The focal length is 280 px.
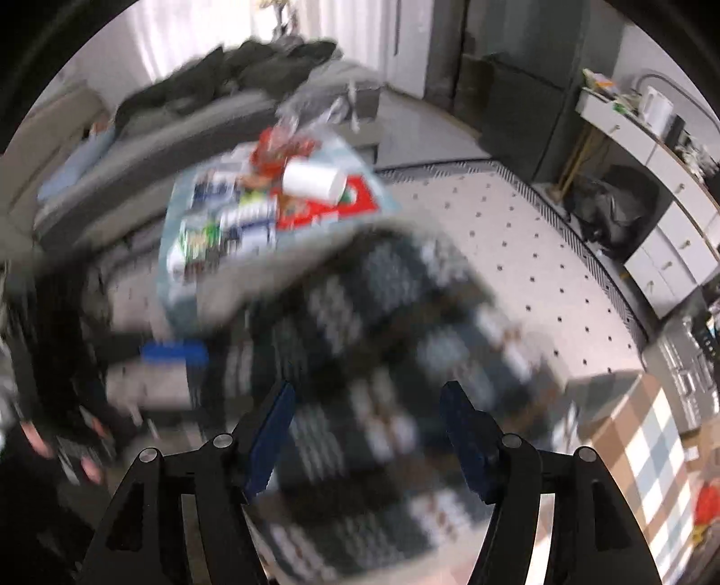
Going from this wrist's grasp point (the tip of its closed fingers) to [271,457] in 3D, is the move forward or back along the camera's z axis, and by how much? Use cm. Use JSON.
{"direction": "back", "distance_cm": 4.7}

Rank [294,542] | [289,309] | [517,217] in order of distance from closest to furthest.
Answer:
[294,542] < [289,309] < [517,217]

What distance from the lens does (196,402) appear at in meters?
0.162

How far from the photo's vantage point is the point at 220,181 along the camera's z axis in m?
0.579

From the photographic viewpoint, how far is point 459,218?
108.0 centimetres

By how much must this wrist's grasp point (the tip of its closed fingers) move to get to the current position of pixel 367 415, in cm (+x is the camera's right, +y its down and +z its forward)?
(-0.1, 2.2, 2.3)

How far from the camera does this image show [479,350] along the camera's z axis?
137 millimetres

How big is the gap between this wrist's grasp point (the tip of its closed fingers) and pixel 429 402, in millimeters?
35

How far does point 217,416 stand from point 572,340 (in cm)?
103.2

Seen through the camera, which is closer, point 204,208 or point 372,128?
point 204,208

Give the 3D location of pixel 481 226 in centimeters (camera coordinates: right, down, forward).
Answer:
(47.2, -35.7, 105.8)

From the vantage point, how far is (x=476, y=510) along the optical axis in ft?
0.404

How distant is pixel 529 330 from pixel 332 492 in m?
0.874

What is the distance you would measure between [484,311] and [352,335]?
78 mm

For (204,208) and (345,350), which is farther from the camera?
(204,208)

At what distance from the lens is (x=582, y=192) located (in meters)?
1.042

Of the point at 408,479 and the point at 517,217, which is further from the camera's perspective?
the point at 517,217

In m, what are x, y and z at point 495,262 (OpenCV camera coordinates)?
(0.478, -0.186, 0.957)

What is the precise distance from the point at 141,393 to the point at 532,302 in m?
1.038

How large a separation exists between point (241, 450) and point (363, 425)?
90 millimetres

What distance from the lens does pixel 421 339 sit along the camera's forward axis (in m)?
0.147

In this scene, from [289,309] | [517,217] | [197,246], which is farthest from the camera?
[517,217]

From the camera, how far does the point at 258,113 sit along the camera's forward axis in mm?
831

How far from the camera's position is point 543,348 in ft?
2.550

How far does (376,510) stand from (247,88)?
58.28 inches

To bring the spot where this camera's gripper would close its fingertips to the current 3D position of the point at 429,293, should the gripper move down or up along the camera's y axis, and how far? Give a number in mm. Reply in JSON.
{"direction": "up", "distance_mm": 47}

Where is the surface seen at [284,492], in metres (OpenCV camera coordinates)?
(-0.050, 0.108, 0.136)
